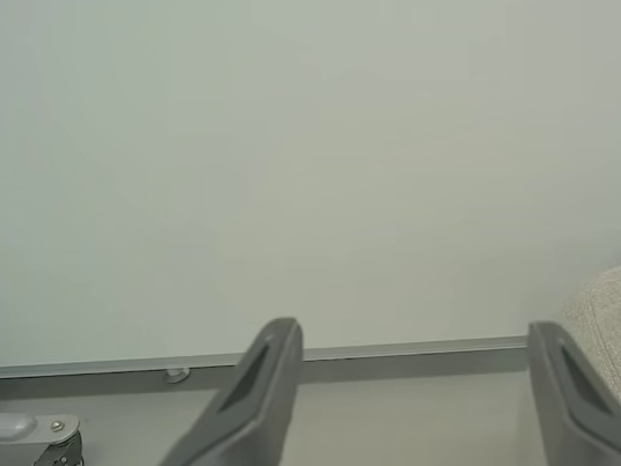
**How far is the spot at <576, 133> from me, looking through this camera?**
23.6 in.

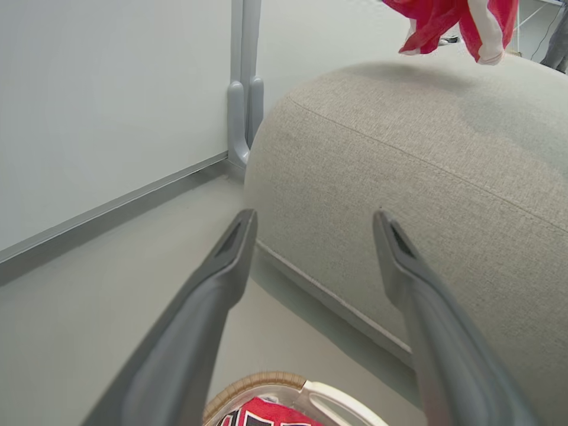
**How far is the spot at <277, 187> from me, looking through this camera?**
14.2 in.

